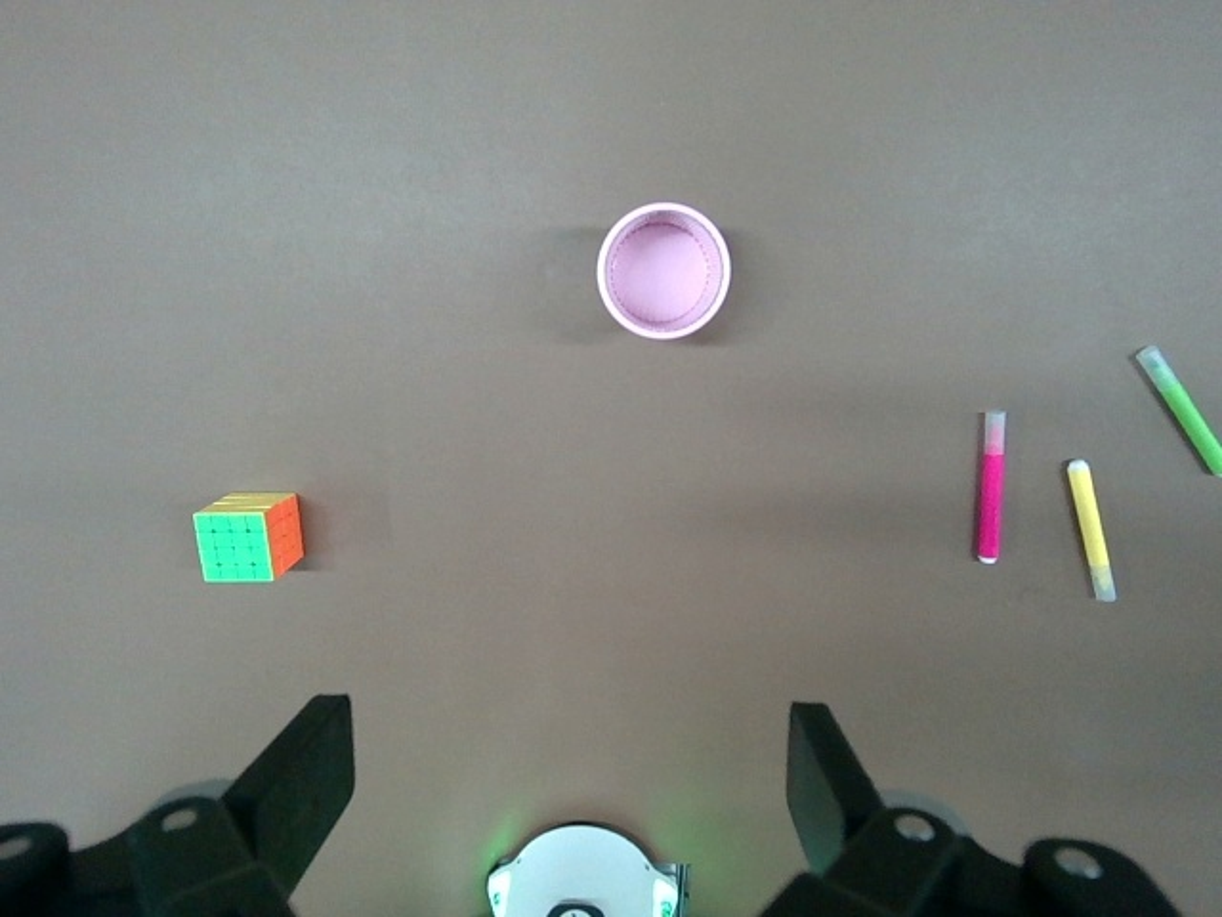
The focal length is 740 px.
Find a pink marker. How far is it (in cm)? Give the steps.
Pixel: (995, 421)
Edges: (988, 562), (994, 412)
Apparent size = sqrt((994 - 988)**2 + (562 - 412)**2) = 150 px
Physical size ~ 13.0 cm
Depth = focal length * physical size / apparent size = 740 * 13.0 / 150 = 64.1 cm
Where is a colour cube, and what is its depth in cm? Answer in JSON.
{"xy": [249, 535], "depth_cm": 59.4}
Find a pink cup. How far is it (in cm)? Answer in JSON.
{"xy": [663, 258], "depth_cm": 58.5}
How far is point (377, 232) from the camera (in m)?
0.591
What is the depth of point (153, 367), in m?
0.623
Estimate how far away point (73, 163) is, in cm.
58.5
